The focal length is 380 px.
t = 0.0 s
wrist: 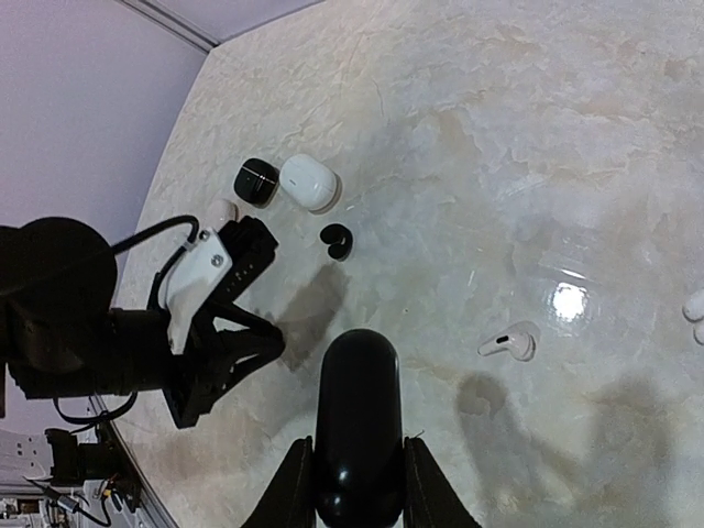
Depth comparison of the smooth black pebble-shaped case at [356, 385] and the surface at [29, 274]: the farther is the surface at [29, 274].
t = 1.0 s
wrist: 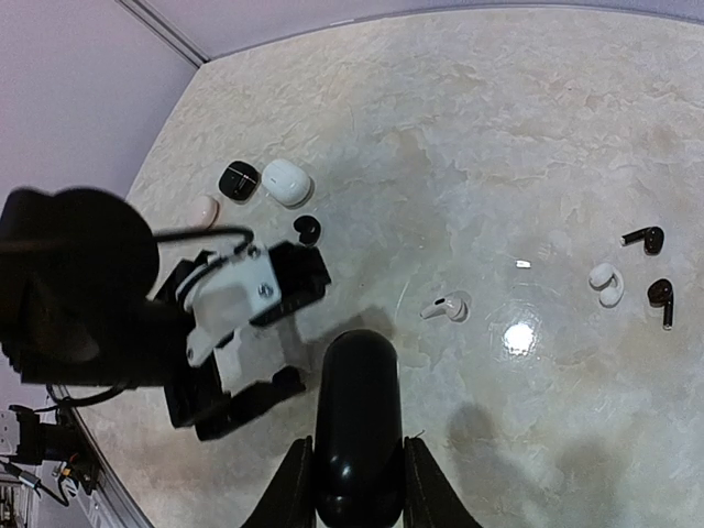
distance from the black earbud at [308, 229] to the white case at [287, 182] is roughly 2 inches
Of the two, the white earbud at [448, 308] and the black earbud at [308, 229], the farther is the black earbud.
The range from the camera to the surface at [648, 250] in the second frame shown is 8 inches.
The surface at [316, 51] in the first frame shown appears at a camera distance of 15 inches.
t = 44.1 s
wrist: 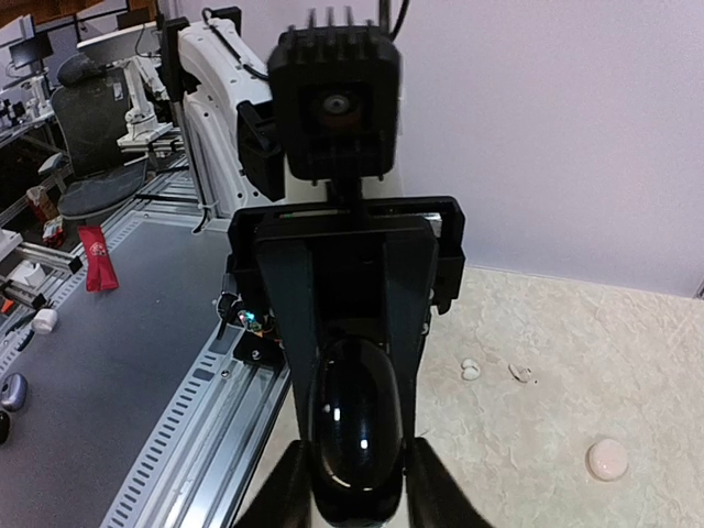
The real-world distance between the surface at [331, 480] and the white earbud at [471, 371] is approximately 15 inches.
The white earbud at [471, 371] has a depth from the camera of 17 inches.
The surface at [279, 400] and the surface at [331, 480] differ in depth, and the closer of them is the surface at [331, 480].
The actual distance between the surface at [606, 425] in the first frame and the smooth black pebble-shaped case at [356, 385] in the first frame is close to 6 inches.
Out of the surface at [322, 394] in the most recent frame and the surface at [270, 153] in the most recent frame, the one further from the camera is the surface at [270, 153] in the most recent frame.
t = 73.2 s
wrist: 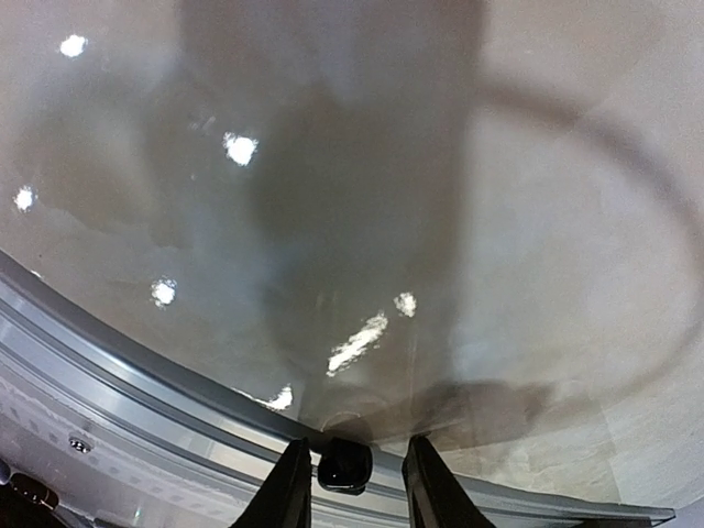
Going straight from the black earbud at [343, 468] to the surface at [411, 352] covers 2 inches.
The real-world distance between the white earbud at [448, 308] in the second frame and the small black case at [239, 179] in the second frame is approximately 11 inches.
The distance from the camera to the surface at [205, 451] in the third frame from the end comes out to 13 inches.
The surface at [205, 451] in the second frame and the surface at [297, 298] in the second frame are 10 inches apart.
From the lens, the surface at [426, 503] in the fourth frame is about 3 inches away.
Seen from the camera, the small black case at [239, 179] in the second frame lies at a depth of 16 inches.
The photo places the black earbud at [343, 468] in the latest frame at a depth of 4 inches.
